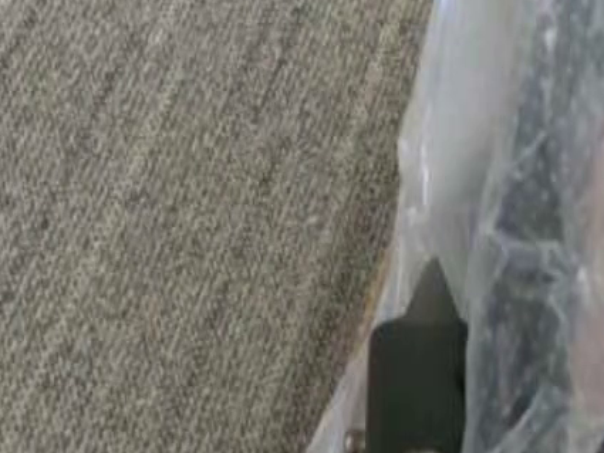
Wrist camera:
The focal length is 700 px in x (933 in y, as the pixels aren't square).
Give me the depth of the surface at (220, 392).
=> 16.3 inches
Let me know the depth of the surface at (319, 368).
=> 16.6 inches
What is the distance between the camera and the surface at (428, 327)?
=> 4.9 inches
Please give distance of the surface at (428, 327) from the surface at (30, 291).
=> 13.7 inches
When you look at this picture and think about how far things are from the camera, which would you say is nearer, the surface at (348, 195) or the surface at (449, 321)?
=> the surface at (449, 321)
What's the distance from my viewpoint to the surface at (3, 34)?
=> 18.4 inches
